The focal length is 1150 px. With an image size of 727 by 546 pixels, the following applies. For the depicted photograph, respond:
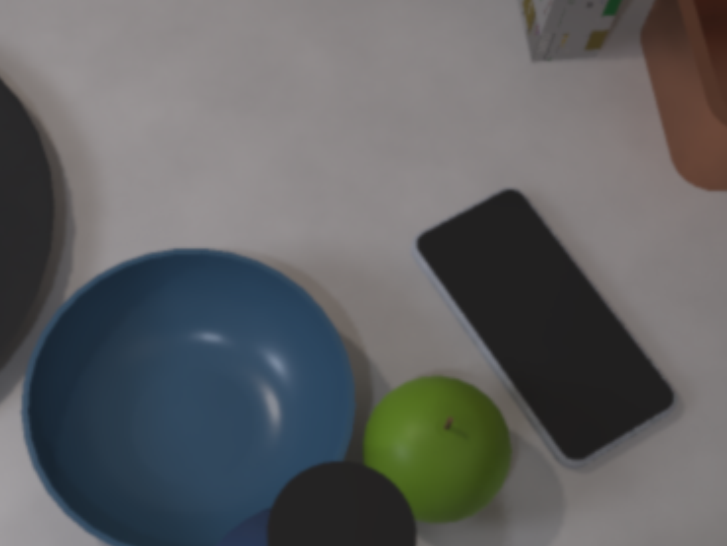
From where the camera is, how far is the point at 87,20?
64.8 centimetres

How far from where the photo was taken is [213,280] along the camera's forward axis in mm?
552

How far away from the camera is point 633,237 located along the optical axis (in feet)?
2.01

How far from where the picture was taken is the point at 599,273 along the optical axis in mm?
602

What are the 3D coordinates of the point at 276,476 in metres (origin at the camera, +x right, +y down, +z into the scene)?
(-0.040, 0.095, 0.530)

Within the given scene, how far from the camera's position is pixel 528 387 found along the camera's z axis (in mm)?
562

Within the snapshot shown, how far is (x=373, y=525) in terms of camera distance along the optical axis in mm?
228

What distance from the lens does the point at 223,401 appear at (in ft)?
1.80

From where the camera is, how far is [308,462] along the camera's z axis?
526mm

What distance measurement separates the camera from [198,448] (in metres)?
0.54
